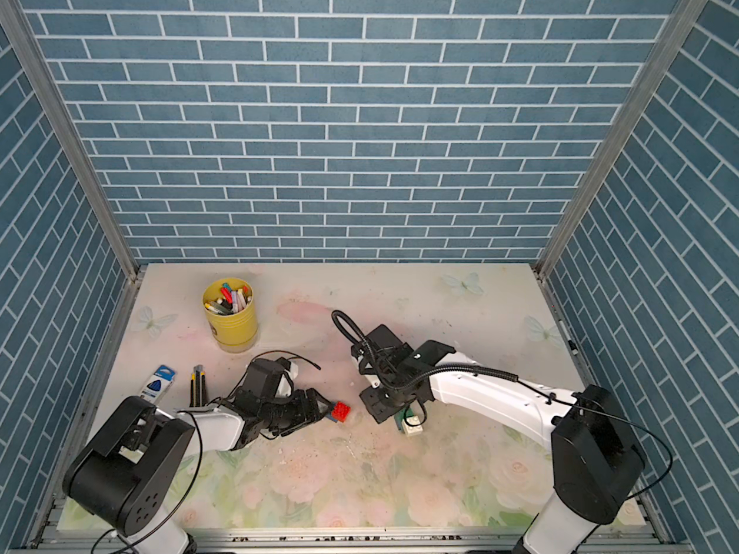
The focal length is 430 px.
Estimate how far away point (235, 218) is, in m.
1.14
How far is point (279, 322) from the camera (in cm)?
111.7
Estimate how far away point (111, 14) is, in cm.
78.7
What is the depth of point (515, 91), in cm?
89.3
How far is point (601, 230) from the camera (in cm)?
103.7
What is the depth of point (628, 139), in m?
0.94
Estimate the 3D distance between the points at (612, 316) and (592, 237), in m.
0.21
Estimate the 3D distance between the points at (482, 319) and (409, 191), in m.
0.38
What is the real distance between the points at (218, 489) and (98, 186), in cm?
76.0
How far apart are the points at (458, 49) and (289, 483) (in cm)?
90.1
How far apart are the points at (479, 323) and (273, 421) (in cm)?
62.2
